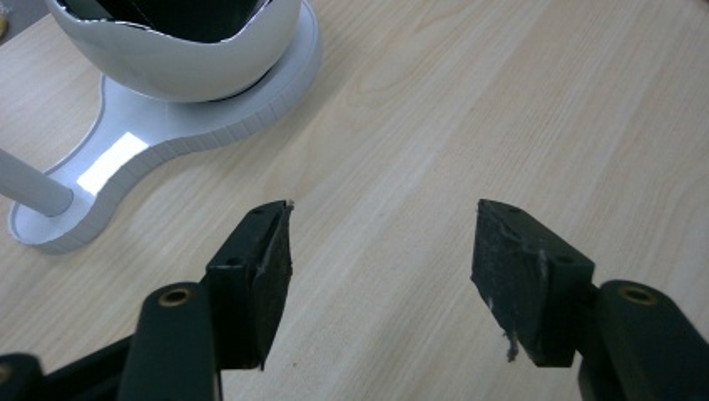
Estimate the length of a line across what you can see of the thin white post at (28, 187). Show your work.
Physical size ≈ 2.0 cm
Edges: (20, 203), (38, 171)
Size in pixels = sqrt((38 - 20)^2 + (203 - 171)^2) = 37 px
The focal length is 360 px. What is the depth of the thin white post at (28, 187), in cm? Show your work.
Depth = focal length * physical size / size in pixels = 360 * 2.0 / 37 = 19.5 cm
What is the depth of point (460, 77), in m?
0.238
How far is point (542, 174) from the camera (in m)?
0.195
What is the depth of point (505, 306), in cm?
8.7
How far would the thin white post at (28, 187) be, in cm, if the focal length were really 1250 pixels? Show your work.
Depth = focal length * physical size / size in pixels = 1250 * 2.0 / 37 = 67.6 cm
